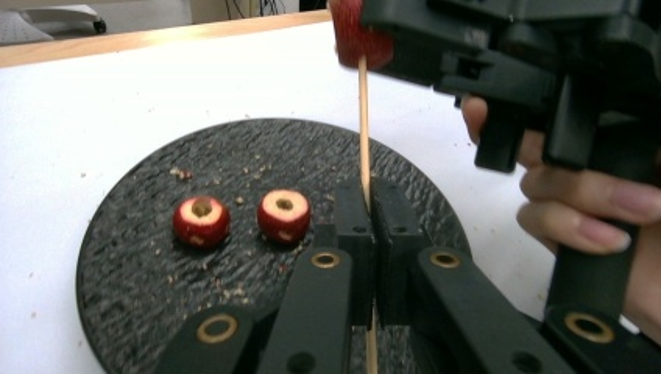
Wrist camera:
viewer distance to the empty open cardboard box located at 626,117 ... can't see any empty open cardboard box
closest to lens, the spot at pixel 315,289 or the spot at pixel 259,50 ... the spot at pixel 315,289
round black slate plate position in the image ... 142,257
